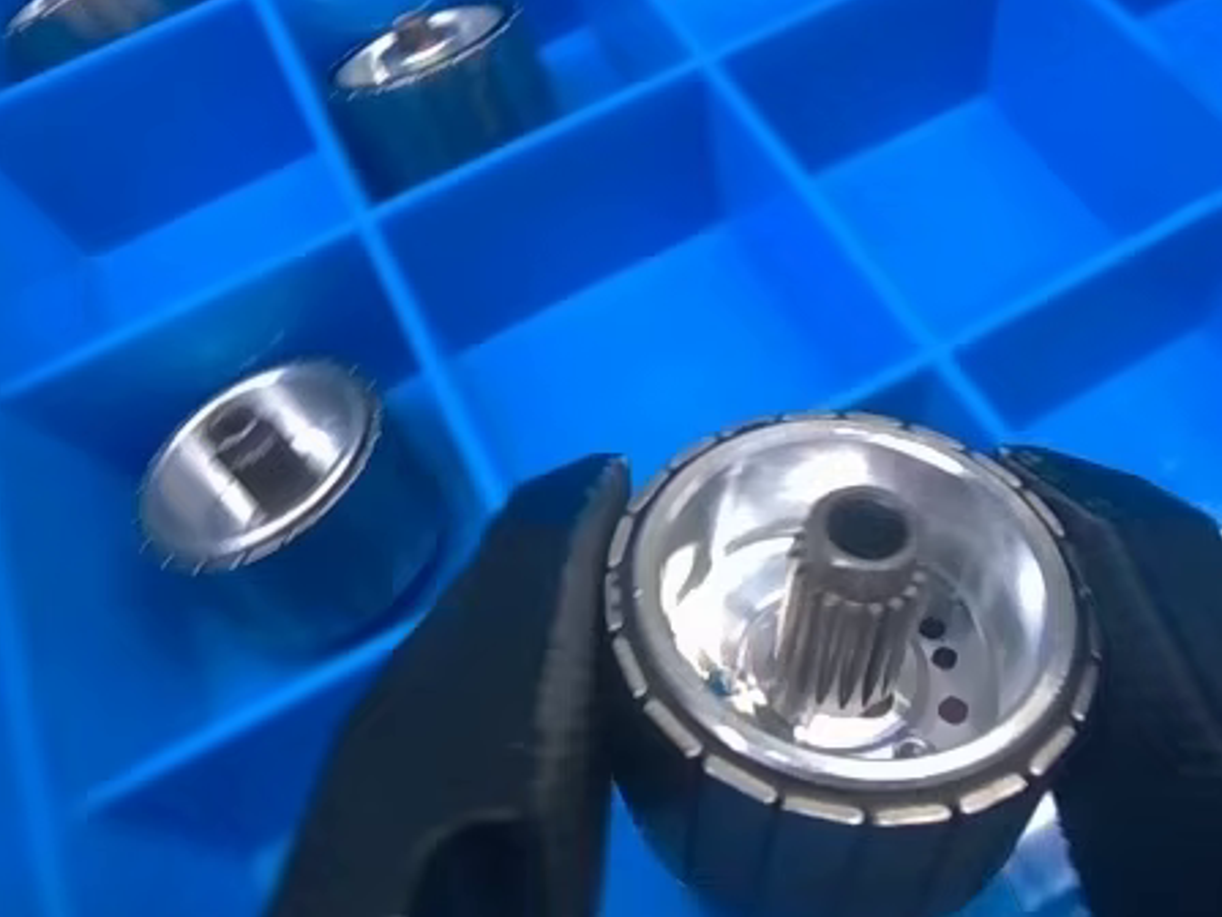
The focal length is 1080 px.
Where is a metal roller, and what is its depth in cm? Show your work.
Position in the image: (852, 648)
Opposite edges: (615, 674), (1095, 674)
Size in the image = 1095 - 615 = 480 px
Physical size ~ 3.2 cm
Depth = focal length * physical size / size in the image = 1080 * 3.2 / 480 = 7.2 cm
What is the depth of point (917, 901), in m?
0.075
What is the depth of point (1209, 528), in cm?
7.4
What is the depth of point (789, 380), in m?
0.154
